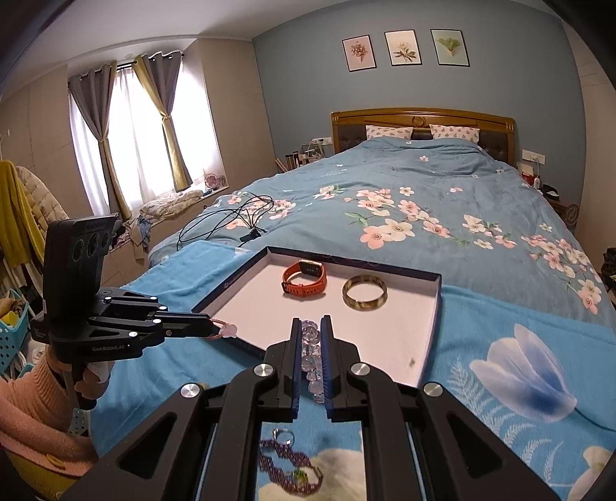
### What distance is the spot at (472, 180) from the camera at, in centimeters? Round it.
97 centimeters

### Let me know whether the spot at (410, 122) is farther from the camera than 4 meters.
No

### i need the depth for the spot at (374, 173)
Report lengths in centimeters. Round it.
101 centimeters

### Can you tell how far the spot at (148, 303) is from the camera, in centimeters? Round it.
19 centimeters

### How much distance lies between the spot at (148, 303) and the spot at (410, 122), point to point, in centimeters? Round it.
225 centimeters

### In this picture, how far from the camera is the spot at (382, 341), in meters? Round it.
0.25 meters

